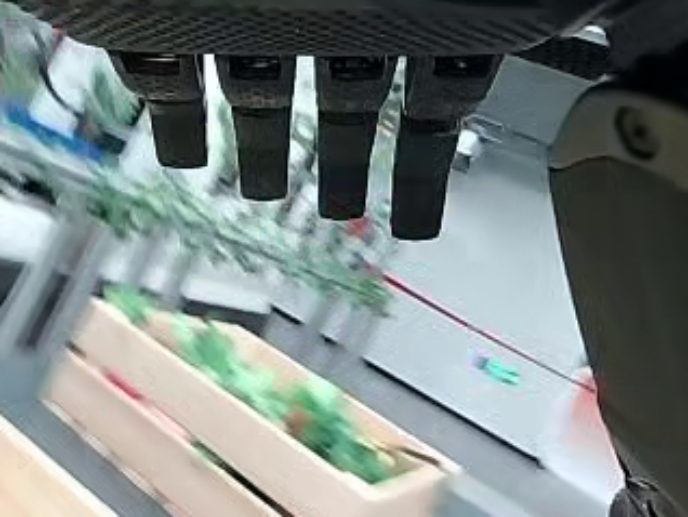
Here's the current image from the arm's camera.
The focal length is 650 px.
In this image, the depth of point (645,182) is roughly 6.8 cm.
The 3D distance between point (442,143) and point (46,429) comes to 69.2 cm.
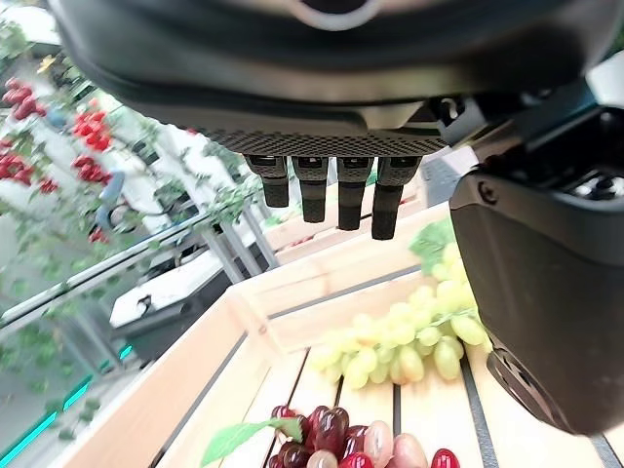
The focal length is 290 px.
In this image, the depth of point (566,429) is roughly 8.6 cm.
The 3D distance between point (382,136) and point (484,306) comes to 6.0 cm.
